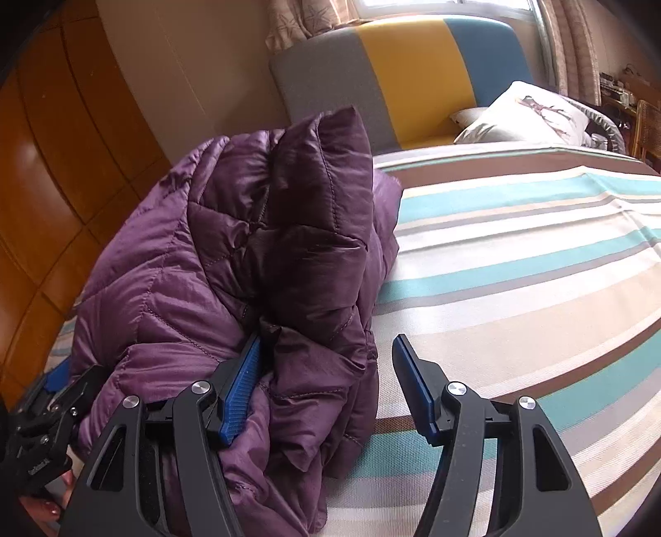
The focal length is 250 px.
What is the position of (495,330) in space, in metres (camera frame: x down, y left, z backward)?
(0.032, -0.096, -0.125)

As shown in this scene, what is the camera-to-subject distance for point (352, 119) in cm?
12.7

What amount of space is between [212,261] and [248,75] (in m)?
1.335

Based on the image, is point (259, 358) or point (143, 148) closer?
point (259, 358)

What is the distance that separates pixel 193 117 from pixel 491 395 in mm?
1644

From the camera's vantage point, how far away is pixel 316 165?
116 millimetres

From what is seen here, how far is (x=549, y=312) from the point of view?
0.116 m

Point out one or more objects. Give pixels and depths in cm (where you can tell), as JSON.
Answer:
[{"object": "bed cover", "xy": [537, 269], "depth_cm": 13.9}, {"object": "white pillow", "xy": [529, 116]}, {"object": "jacket", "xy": [231, 269], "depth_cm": 12.6}]

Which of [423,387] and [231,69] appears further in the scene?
[231,69]

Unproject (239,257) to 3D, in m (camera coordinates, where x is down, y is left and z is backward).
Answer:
(-0.010, 0.048, -0.126)

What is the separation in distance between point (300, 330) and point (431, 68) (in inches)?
41.89

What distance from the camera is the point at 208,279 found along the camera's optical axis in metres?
0.126

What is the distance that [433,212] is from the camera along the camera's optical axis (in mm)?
211

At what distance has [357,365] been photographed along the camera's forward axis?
3.91 inches

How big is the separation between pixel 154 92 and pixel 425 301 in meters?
1.754

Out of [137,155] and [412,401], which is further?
[137,155]

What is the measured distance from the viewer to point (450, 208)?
21.0cm

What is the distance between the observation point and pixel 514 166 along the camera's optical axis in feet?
0.756
